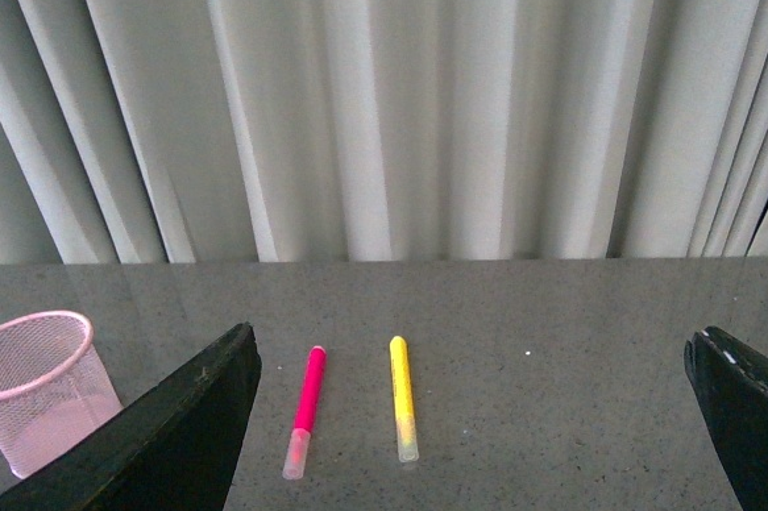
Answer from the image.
<question>If a line-scan sensor read this frame column by column starting from the left edge, which would it capture first, the pink cup @ (45, 389) or the pink pen @ (304, 412)?</question>
<answer>The pink cup</answer>
<question>After trading the spots of the pink pen @ (304, 412) and the pink cup @ (45, 389), which way would the pink pen @ (304, 412) have moved in the picture, left or right?</question>
<answer>Left</answer>
